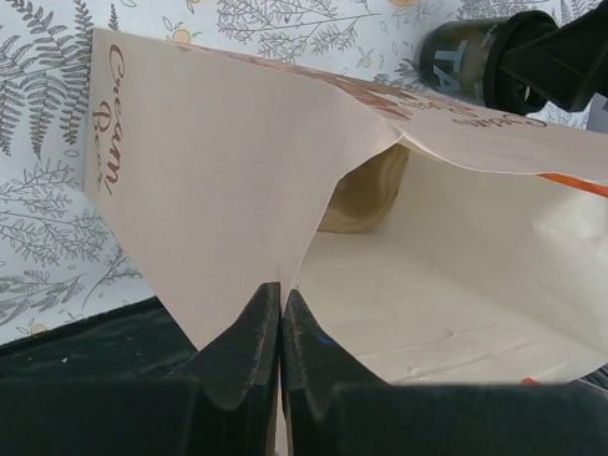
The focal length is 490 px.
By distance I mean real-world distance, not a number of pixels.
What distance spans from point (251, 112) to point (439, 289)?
0.190 m

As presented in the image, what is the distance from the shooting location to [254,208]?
15.1 cm

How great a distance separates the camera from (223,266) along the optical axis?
0.543ft

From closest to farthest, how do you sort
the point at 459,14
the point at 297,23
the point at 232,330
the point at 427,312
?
the point at 232,330 < the point at 427,312 < the point at 297,23 < the point at 459,14

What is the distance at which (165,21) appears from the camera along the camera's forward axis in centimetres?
33.0

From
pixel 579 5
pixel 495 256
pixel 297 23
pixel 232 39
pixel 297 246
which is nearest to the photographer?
pixel 297 246

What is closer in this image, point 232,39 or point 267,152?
point 267,152

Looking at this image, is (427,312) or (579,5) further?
(579,5)

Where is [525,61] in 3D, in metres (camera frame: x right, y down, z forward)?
(0.166, -0.125, 0.374)

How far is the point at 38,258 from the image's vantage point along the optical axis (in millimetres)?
335

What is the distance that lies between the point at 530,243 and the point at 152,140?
0.218 m

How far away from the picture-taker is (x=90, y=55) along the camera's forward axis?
31.1cm

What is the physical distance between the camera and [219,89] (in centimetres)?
17.2

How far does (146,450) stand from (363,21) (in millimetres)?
441

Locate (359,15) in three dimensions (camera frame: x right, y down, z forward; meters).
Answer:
(0.047, -0.180, 0.419)

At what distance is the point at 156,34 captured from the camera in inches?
12.97

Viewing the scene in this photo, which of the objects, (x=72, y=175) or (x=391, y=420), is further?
(x=72, y=175)

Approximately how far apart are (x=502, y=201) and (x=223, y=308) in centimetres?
20.0

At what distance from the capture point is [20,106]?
0.976ft

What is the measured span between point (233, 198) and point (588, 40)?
297mm

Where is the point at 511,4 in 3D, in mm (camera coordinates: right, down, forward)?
(218, -235, 522)

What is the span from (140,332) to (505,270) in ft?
0.937

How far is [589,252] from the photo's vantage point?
270 mm
